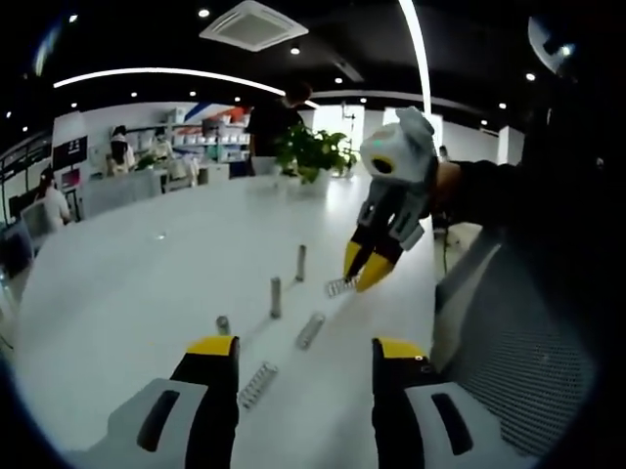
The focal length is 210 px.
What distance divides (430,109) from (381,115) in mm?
1244

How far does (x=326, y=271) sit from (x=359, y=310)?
0.106m

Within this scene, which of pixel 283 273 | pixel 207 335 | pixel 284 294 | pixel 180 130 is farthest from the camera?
pixel 180 130

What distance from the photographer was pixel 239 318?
0.783 feet

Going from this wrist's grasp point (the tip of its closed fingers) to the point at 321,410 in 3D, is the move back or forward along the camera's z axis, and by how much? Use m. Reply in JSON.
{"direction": "forward", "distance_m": 0.024}

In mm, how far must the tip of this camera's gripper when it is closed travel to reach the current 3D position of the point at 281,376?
100

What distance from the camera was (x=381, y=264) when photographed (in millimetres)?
207

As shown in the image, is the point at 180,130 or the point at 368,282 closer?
the point at 368,282

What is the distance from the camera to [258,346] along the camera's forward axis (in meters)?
0.204

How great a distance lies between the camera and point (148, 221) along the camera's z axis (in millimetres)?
518

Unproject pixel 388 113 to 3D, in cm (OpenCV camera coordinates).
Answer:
(184.7, -307.0, 405.0)

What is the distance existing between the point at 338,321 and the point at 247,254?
0.227 meters

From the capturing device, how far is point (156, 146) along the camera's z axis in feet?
8.977

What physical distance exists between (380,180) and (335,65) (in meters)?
4.654

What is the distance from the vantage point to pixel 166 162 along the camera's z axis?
2.073m

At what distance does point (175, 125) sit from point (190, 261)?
455.2 centimetres

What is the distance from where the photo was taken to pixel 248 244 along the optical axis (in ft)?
1.408

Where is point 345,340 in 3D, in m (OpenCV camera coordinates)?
(0.040, 0.118, 0.223)

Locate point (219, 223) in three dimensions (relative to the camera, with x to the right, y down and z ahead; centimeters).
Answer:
(-26.0, -5.1, 54.1)

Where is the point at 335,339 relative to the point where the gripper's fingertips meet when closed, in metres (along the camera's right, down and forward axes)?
(0.024, 0.057, 0.108)

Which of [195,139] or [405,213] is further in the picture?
[195,139]

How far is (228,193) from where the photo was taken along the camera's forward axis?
89.9cm

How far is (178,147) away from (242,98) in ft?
6.333

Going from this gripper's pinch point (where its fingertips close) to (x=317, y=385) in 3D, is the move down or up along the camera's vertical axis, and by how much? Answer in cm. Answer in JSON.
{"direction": "down", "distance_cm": 8.2}

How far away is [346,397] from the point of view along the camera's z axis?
0.154m

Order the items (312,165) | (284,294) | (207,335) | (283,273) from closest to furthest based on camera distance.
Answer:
(207,335)
(284,294)
(283,273)
(312,165)

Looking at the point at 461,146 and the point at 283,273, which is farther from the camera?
the point at 461,146
